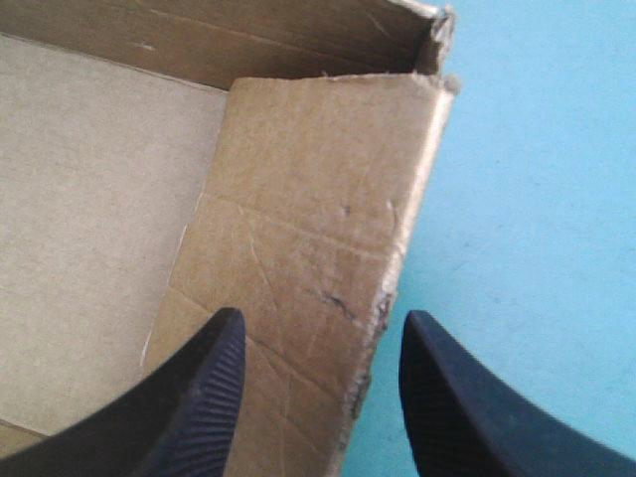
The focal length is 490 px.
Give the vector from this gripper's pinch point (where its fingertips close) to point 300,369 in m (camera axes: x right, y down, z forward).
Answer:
(-0.006, 0.010, 0.011)

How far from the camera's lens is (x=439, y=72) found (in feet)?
0.436

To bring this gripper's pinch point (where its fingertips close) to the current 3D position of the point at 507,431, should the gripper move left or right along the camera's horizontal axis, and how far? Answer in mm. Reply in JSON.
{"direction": "right", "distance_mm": 26}

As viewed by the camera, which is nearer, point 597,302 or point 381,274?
point 381,274

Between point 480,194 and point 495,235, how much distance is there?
0.020 metres

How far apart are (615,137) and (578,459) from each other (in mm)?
198

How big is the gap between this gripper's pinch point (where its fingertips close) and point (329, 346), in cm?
0.6

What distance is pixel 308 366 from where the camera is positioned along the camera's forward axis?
132 millimetres

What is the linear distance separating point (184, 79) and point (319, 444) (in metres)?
0.175

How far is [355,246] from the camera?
0.426ft

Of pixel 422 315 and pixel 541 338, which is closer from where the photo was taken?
pixel 422 315

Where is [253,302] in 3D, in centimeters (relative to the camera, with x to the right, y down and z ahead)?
(-2.0, 2.7, 15.5)

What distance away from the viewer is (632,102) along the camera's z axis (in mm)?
221

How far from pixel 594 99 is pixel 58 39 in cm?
24.5

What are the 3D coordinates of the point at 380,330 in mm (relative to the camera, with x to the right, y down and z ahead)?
(15, 28, 121)

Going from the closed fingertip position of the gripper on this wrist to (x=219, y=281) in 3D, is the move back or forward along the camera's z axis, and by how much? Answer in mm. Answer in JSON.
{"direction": "forward", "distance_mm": 50}

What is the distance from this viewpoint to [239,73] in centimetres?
20.7

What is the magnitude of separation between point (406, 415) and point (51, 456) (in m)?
0.076

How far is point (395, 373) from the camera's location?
22.9cm

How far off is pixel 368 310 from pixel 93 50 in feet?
0.612

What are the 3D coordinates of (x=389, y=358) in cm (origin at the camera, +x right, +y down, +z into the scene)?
(3.3, 6.6, 22.9)

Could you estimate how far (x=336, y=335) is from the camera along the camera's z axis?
0.127 metres

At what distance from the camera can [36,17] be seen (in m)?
0.210

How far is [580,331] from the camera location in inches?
8.79

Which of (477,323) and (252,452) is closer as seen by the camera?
(252,452)
